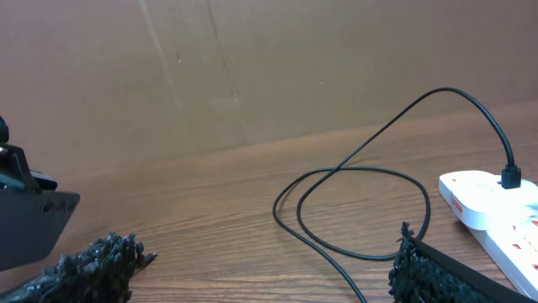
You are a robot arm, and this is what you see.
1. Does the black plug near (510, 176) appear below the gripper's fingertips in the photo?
no
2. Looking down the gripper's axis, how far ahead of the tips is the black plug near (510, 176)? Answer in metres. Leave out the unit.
0.152
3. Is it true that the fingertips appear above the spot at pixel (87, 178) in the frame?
no
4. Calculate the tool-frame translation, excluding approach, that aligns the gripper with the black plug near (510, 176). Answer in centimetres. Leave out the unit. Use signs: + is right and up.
(22.9, -5.7)
